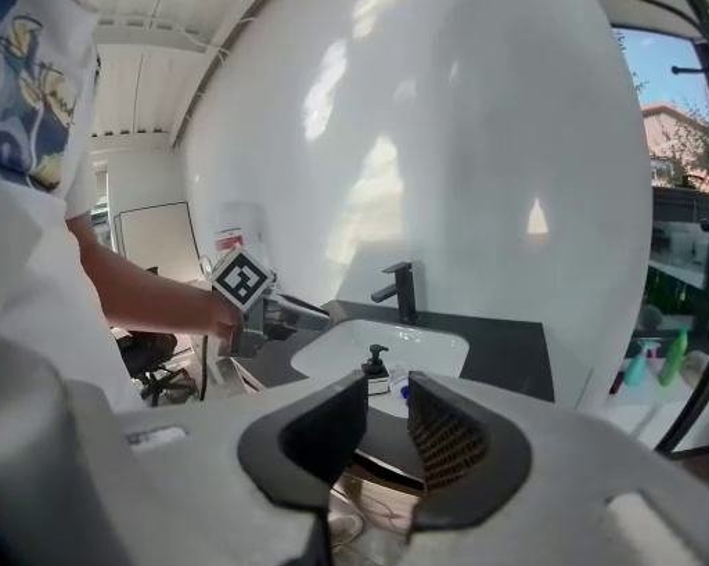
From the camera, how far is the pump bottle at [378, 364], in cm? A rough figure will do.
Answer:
~55 centimetres
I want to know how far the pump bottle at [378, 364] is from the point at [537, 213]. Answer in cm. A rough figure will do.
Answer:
~57 centimetres
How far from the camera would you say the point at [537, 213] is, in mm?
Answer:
~374 millimetres
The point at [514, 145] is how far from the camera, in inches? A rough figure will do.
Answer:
~14 inches
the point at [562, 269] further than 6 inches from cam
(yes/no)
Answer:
Yes
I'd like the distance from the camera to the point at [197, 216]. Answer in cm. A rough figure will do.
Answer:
~203 centimetres
